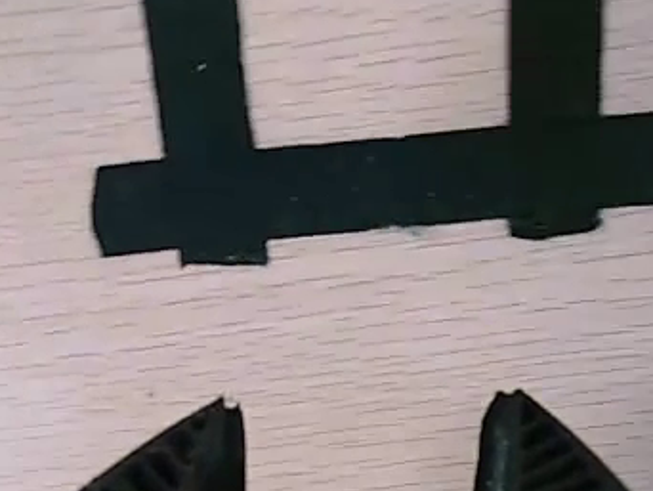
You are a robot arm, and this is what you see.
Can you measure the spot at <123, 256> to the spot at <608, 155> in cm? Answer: 10.0
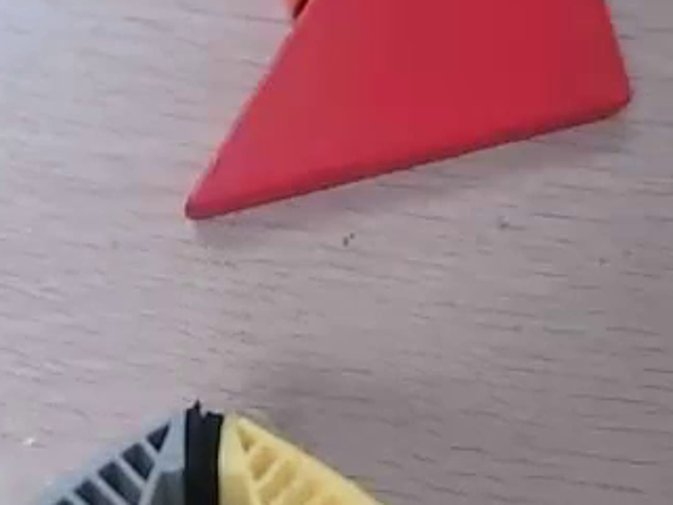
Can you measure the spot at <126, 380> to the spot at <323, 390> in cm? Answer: 3.0
